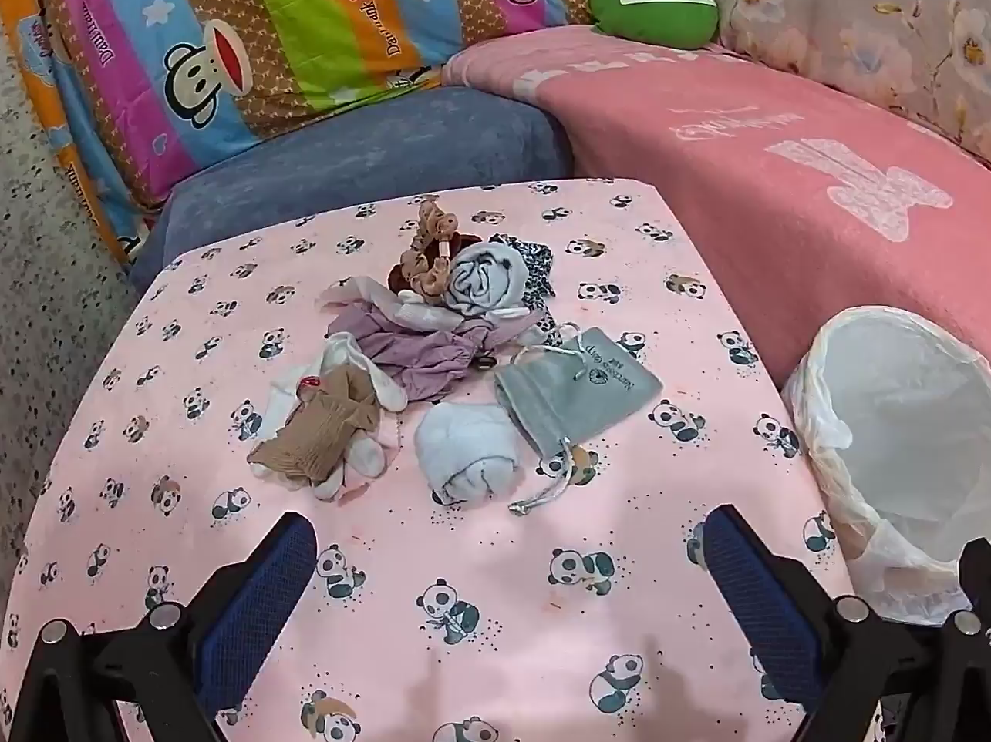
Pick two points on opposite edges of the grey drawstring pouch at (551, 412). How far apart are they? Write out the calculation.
True size: about 7.1 cm
Endpoints: (502, 365), (582, 442)
Size in pixels = sqrt((582 - 502)^2 + (442 - 365)^2) = 111 px
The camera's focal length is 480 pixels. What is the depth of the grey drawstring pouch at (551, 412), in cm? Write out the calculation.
Depth = focal length * true size / size in pixels = 480 * 7.1 / 111 = 30.7 cm
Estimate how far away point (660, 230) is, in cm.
43.5
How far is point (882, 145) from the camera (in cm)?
50.6
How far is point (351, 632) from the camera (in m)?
0.22
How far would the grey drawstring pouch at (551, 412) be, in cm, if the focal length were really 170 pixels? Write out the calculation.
Depth = focal length * true size / size in pixels = 170 * 7.1 / 111 = 10.9 cm
